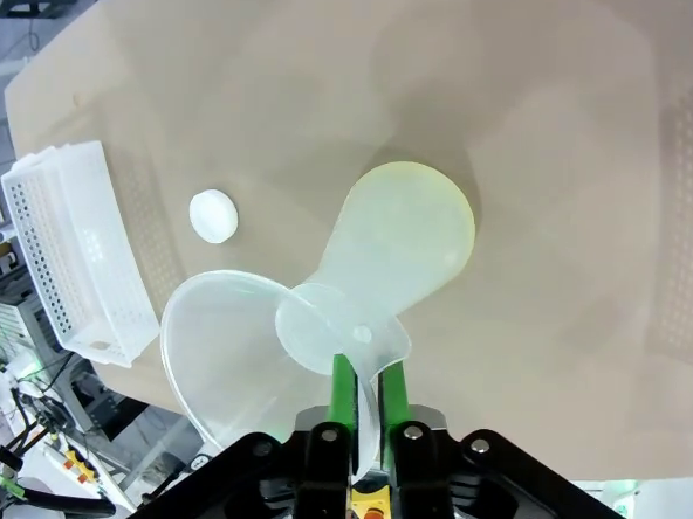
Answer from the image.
What distance is there between the surface at x=663, y=233 and the surface at x=652, y=350?
Answer: 104 millimetres.
Roughly how much farther back than the surface at x=570, y=60 is the surface at x=308, y=233?
Answer: 140 millimetres.
What's the depth of the surface at x=663, y=233 in this frame?
Answer: 256 millimetres.
